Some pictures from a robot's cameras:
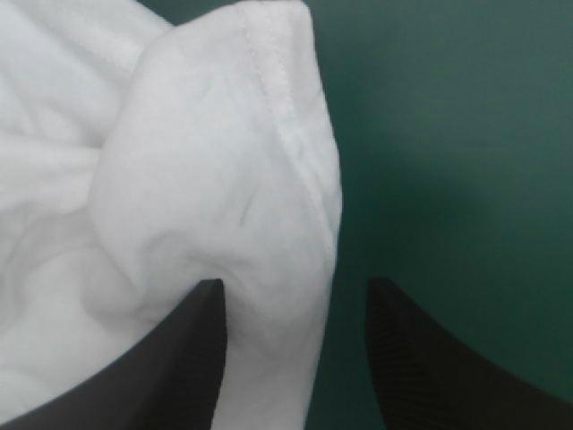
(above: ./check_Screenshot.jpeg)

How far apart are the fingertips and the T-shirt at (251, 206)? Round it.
0.03 m
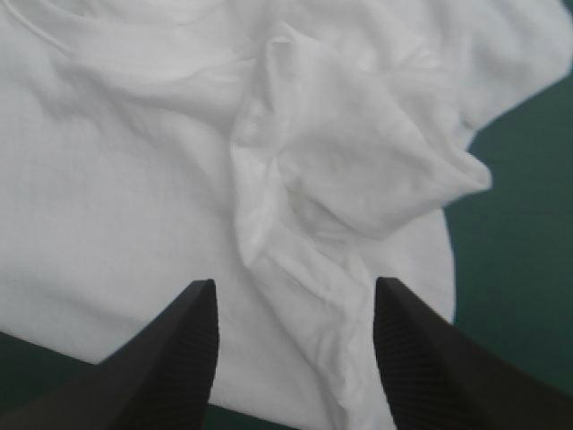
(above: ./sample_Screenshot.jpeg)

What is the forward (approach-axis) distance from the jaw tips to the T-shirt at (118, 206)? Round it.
0.13 m
